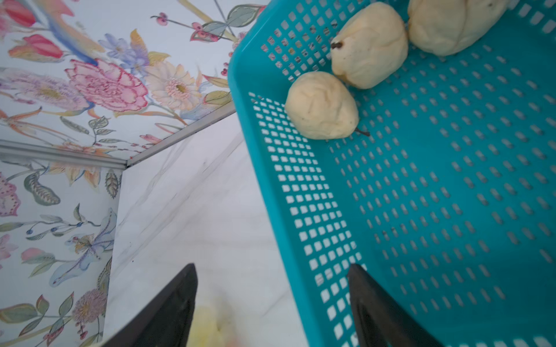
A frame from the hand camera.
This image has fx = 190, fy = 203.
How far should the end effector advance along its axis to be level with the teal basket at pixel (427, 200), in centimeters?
approximately 8.9 cm
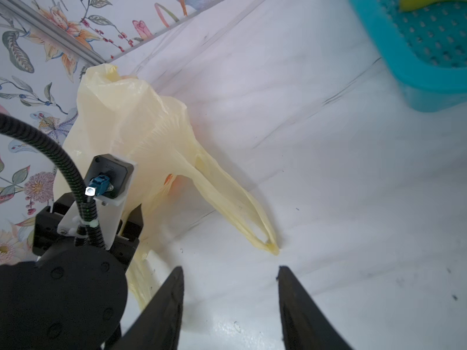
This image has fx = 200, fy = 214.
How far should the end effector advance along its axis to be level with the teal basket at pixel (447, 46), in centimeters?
approximately 15.7 cm
